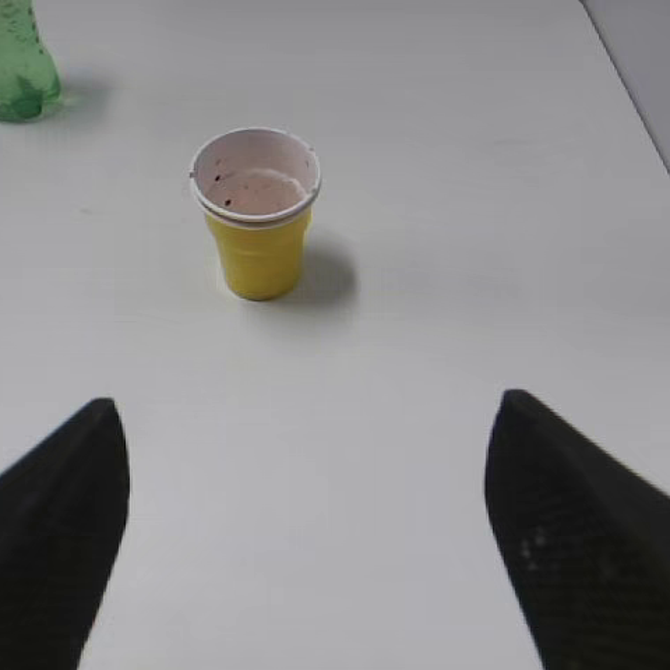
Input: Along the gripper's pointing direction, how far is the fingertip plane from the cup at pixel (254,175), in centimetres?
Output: approx. 29.5 cm
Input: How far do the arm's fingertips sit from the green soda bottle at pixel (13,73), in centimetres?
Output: approx. 44.5 cm
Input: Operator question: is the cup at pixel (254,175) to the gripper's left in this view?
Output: yes
